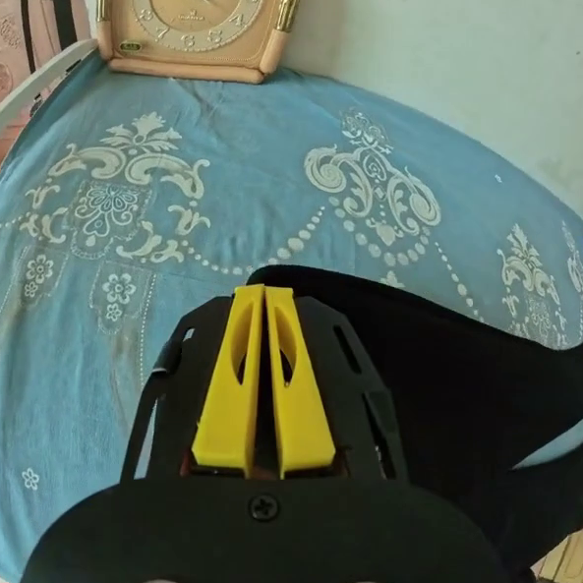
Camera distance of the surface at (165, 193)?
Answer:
about 0.332 m
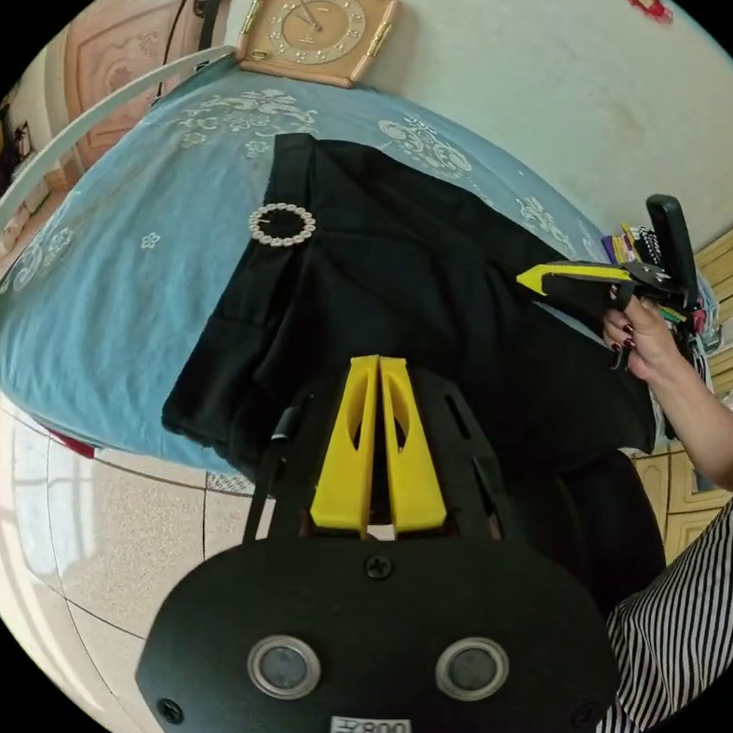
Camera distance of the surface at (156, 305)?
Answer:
about 0.202 m
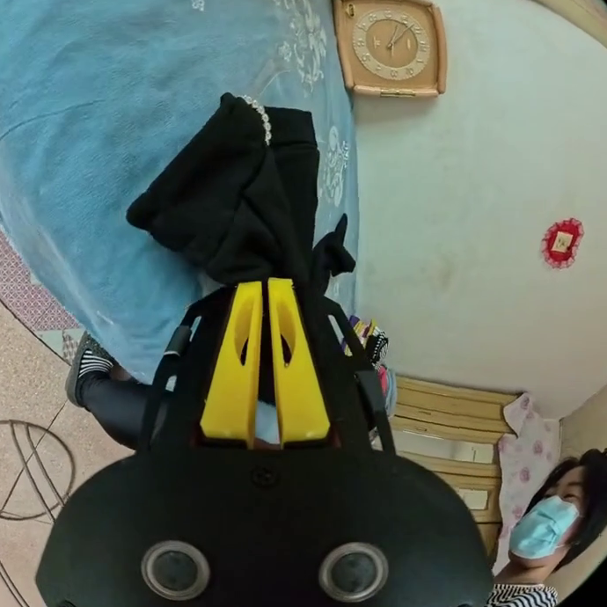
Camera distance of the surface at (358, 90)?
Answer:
about 0.651 m
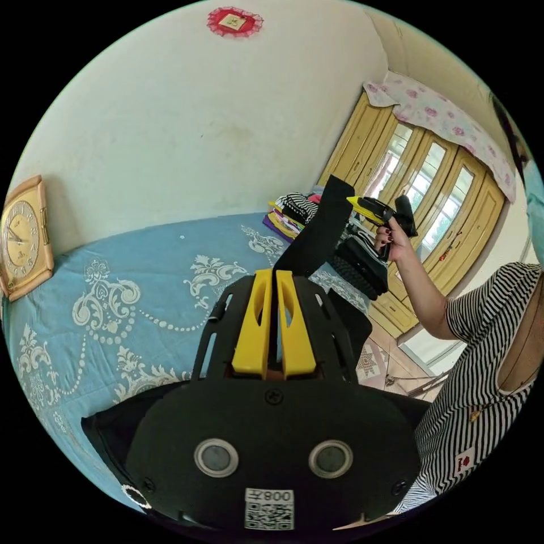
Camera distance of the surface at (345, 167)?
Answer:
about 1.339 m
